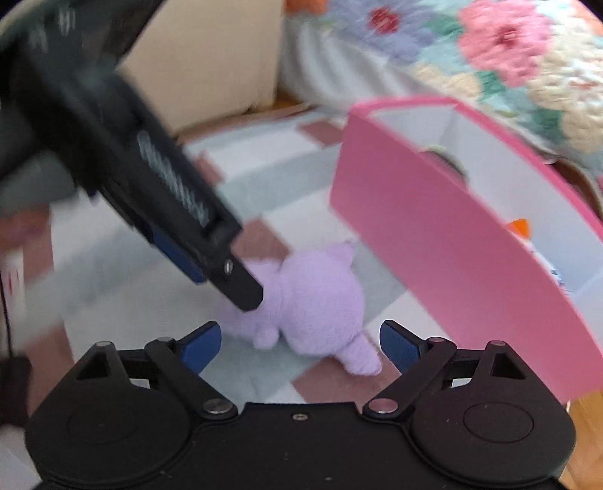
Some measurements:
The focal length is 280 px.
Q: From this vantage point, how far off is pixel column 372, row 280?
A: ~9.1 inches
Q: What's nearer the camera in this picture, pixel column 332, row 241 or pixel column 272, row 60?
A: pixel column 332, row 241
Q: Can you tell me which is farther away, pixel column 201, row 107 or pixel column 189, row 54?
A: pixel column 201, row 107
Q: Quick one: depth of pixel column 472, row 79?
A: ~10.9 inches
Q: Report the depth value at pixel column 459, row 54.
A: ~10.6 inches
Q: In the actual world, pixel column 272, row 60 is how far from pixel column 189, row 54?
A: ~5.2 inches
